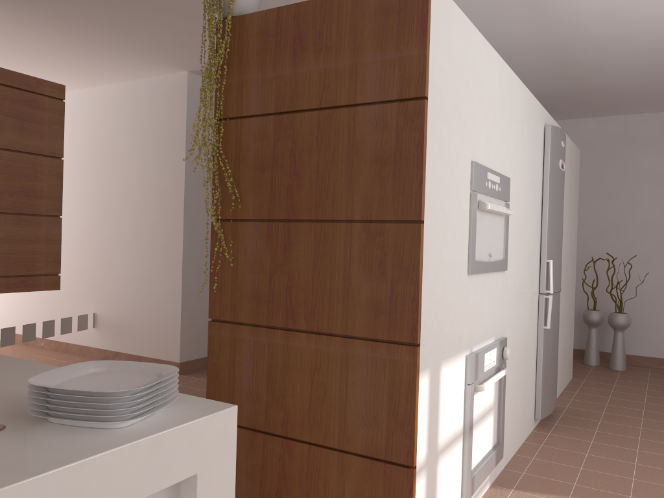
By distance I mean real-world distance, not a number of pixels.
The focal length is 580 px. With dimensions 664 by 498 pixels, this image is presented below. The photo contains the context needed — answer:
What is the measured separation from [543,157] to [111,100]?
148 inches

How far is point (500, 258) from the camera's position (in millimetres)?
2719

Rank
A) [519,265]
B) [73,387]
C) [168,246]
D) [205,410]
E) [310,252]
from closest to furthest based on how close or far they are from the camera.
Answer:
[73,387] < [205,410] < [310,252] < [519,265] < [168,246]

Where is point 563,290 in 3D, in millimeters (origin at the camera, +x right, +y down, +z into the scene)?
(1785, 318, 4441)

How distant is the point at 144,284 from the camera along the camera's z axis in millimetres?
4956

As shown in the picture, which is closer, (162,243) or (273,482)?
(273,482)

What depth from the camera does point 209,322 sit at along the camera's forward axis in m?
2.31

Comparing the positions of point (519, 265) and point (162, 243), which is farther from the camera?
point (162, 243)

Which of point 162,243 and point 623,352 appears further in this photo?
point 623,352

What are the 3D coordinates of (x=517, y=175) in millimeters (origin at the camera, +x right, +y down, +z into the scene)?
(962, -382, 2988)

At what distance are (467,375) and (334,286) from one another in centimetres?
72

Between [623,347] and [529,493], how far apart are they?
11.0 ft

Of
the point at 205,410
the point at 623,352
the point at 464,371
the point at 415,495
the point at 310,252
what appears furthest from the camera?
the point at 623,352

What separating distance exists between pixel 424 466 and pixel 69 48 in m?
3.91

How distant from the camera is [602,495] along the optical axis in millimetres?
2641

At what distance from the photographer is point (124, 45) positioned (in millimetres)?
4138

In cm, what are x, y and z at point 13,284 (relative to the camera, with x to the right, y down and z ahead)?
(-174, 20, 314)

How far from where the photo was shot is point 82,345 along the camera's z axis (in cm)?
537

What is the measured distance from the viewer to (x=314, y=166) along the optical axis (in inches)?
81.3

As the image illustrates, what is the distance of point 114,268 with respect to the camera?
16.9 ft

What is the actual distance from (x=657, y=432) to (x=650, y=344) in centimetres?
233

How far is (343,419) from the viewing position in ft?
6.55

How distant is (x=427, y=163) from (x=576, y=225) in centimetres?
356
